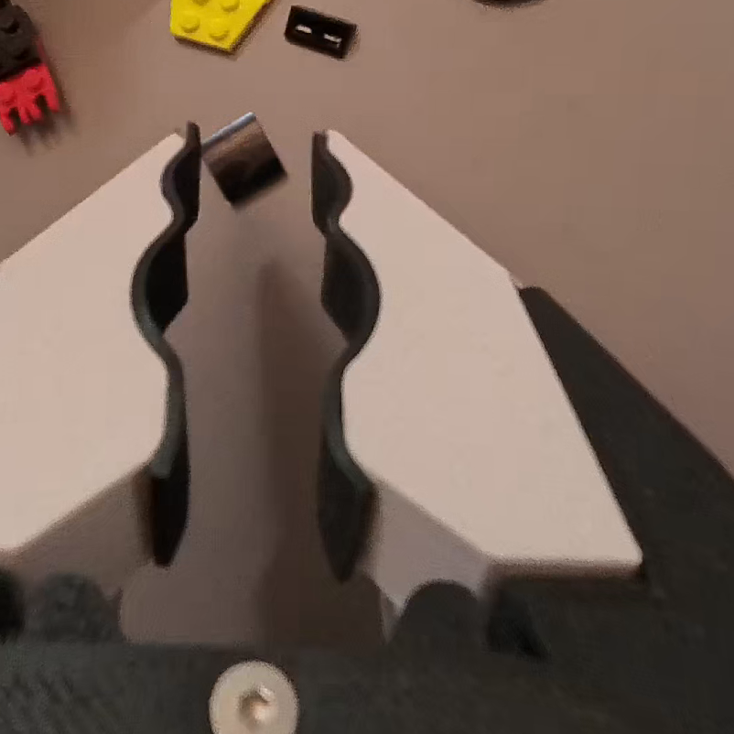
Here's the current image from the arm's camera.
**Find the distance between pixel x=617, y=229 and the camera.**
17.2 cm from the camera.

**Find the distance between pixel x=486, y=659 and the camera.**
6.1 cm from the camera.

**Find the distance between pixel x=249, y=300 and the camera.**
17.5 cm from the camera.

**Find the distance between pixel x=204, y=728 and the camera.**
5.5 cm from the camera.

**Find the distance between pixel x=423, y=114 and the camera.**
17.1 cm from the camera.

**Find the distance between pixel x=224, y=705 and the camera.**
5.6 cm from the camera.

